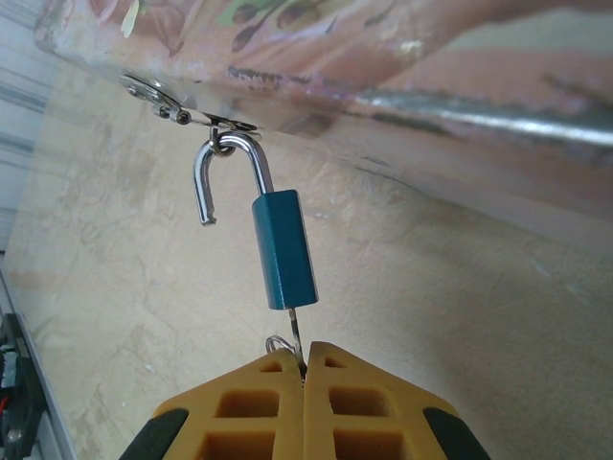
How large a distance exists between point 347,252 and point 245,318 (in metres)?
0.061

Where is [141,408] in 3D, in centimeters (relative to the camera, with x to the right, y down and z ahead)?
(-9.5, 10.3, 21.2)

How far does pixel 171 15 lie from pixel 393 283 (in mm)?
97

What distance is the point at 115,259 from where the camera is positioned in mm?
275

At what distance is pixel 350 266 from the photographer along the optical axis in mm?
130

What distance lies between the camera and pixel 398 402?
6.6 centimetres

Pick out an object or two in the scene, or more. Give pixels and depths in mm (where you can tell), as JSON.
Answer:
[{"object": "hasp", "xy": [192, 117]}, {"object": "key", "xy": [295, 333]}, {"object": "pink tin", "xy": [383, 57]}, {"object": "padlock", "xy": [283, 249], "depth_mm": 81}]

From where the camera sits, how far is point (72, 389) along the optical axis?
0.945 feet

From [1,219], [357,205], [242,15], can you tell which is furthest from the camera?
[1,219]

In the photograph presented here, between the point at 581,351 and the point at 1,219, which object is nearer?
the point at 581,351

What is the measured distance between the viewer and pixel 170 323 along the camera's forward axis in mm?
206

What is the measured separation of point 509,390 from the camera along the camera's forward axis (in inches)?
3.53

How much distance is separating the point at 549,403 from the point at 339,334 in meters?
0.062

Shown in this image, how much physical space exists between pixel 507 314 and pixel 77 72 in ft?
1.802

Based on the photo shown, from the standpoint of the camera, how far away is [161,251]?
0.228 m

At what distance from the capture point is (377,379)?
2.92 inches

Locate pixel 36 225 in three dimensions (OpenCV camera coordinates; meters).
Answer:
(-0.341, -0.004, 0.466)

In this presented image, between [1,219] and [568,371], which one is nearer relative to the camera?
[568,371]
